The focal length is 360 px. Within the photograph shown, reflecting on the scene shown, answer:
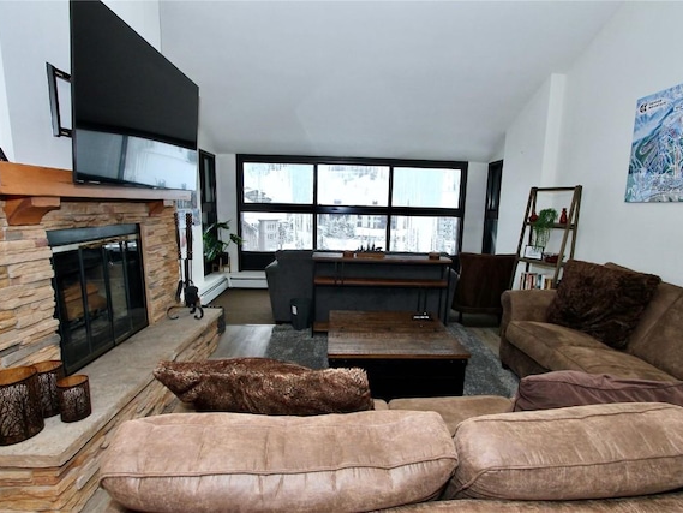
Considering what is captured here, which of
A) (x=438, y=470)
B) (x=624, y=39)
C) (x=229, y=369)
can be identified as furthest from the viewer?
(x=624, y=39)

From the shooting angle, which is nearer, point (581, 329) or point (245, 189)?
point (581, 329)

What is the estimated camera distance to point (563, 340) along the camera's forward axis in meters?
2.34

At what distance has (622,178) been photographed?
2.91 metres

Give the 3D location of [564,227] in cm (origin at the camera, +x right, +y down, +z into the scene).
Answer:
(214, -28, 338)

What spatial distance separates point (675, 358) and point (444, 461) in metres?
2.03

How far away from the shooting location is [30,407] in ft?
4.90

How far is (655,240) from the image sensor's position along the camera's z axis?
2564 mm

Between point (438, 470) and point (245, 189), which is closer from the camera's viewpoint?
point (438, 470)

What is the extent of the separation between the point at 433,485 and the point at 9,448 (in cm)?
162

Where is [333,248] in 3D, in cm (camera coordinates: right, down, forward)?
(-13, -14, 594)

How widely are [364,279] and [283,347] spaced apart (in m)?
1.05

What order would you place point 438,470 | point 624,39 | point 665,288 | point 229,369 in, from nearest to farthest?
point 438,470, point 229,369, point 665,288, point 624,39

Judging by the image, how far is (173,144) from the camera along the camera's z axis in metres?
2.40

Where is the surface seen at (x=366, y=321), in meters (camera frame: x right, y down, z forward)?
(0.20, 0.51, 2.81)

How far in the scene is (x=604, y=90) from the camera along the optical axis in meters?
3.15

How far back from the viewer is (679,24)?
2.45 m

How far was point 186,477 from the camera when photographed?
74 cm

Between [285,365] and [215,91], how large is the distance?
373 cm

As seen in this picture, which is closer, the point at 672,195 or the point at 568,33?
the point at 672,195

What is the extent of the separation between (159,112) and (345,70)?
7.21 ft

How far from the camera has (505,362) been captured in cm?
290

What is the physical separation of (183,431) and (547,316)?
2770 mm
